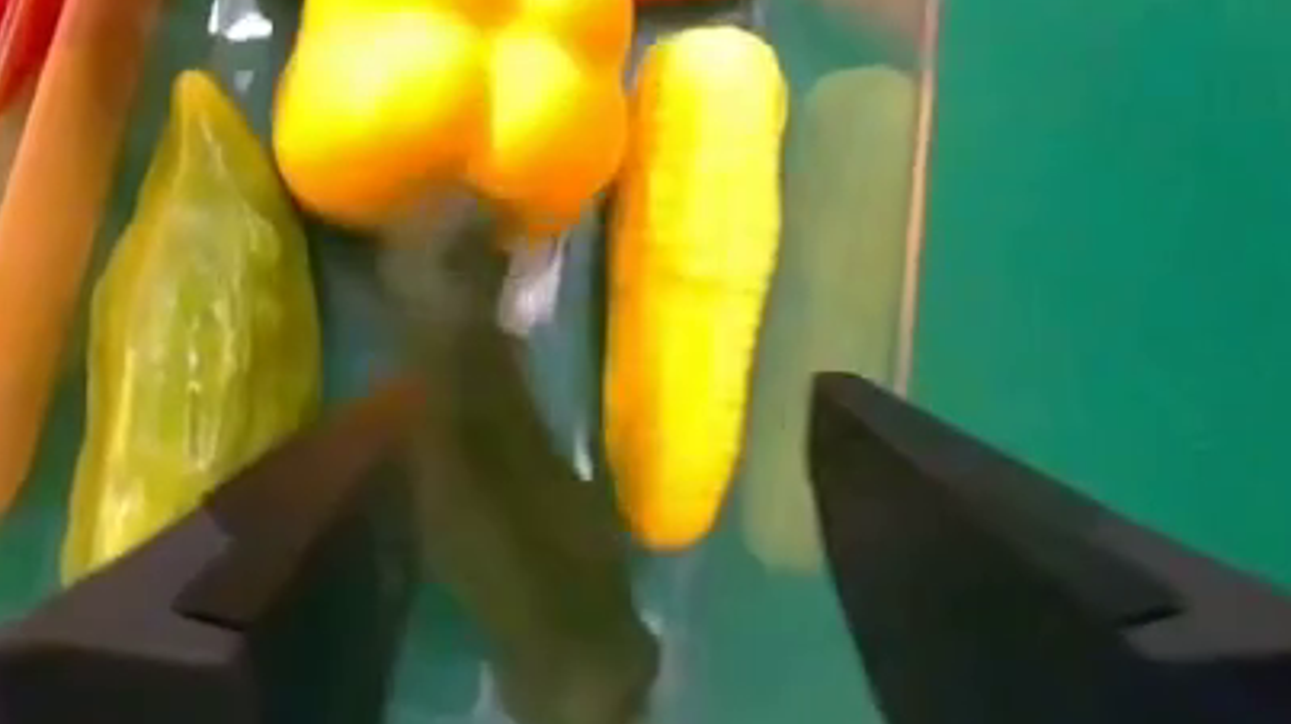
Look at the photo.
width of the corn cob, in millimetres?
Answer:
37 mm
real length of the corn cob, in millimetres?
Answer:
121 mm
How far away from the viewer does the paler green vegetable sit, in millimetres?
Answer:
203 mm
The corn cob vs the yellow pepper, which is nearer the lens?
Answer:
the yellow pepper
